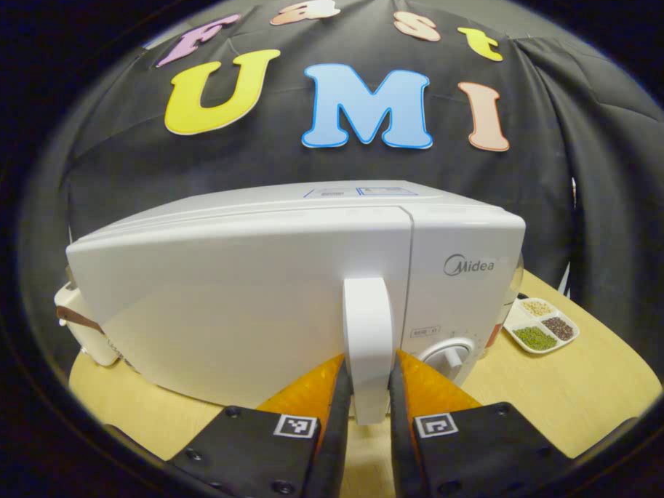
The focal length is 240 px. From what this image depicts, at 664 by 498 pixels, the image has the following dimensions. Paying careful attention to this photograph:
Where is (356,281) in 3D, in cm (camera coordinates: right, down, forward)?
(1.2, 1.9, 11.4)

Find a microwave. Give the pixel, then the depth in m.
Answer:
(237, 309), 0.125 m

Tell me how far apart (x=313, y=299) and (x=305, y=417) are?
70 mm

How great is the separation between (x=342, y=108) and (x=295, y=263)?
57.7 centimetres

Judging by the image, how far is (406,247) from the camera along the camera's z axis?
0.358 feet

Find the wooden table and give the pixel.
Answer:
(579, 396)

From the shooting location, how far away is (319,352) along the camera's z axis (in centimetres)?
13.6

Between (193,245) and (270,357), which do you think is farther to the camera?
(270,357)

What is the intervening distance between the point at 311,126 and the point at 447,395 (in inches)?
24.54

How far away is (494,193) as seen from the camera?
0.597 metres

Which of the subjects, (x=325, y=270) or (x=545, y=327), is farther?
(x=545, y=327)

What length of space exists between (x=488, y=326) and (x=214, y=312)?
190 mm

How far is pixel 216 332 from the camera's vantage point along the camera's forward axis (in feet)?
0.441

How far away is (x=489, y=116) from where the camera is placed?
0.508 m

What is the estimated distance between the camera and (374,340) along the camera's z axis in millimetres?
95

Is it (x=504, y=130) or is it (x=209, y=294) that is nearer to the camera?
(x=209, y=294)

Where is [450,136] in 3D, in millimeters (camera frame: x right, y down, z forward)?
(334, -385, 542)

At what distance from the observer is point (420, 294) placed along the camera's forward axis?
12.0cm

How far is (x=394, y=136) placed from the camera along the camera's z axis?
21.23 inches
